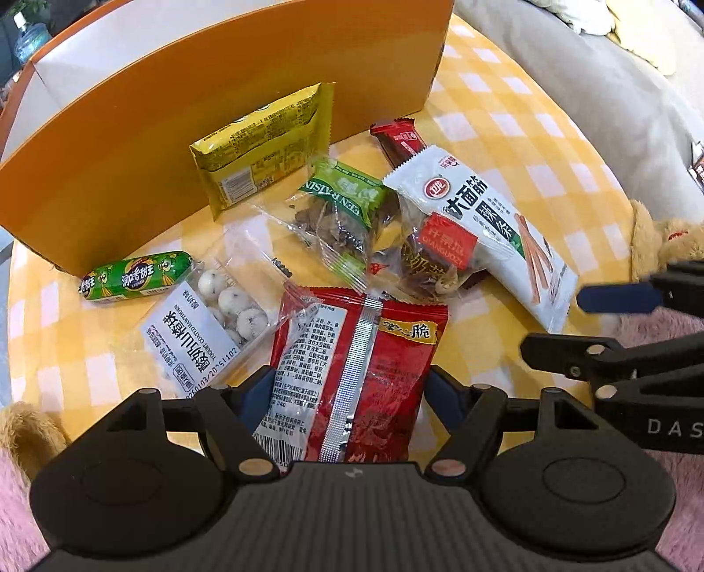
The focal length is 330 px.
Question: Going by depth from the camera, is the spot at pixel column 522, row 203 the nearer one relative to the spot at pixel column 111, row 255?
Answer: no

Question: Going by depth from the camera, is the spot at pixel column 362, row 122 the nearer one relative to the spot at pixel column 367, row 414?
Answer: no

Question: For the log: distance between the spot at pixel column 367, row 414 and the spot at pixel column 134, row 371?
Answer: 13.7 cm

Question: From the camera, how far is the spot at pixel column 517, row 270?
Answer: 16.7 cm

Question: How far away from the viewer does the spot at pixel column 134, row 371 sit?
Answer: 15.8 cm

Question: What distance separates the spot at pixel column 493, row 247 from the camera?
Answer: 16.9 cm

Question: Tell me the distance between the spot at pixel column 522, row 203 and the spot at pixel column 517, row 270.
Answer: 7.3 cm

